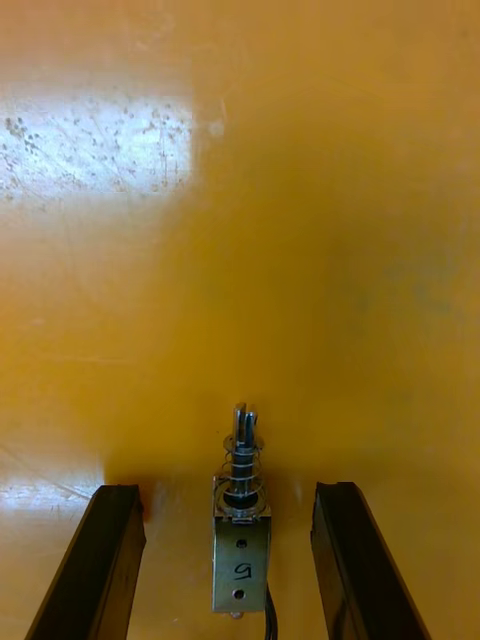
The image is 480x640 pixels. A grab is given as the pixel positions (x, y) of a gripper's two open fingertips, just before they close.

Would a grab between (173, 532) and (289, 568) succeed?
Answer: Yes

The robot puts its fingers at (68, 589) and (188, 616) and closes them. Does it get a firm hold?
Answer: No

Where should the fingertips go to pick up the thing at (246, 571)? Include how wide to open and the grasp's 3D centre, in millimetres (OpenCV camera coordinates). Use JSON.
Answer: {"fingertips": [[167, 493], [305, 498]], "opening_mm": 36, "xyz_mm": [2, 49, 102]}

